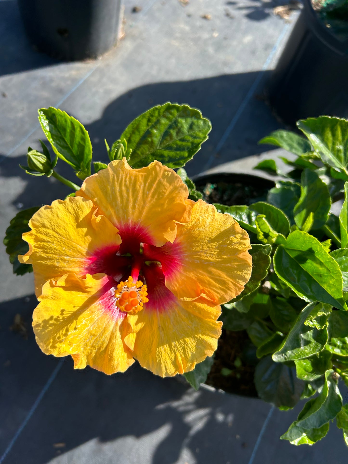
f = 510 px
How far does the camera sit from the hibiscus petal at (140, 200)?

Approximately 33.0 centimetres.

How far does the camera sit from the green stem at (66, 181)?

Approximately 41.3 centimetres.

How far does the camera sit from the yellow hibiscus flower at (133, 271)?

Approximately 35.7 centimetres.

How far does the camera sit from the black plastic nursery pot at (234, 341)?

Approximately 58.6 centimetres.

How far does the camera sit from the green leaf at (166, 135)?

Approximately 40.4 centimetres.

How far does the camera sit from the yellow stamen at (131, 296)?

Approximately 33.4 centimetres.

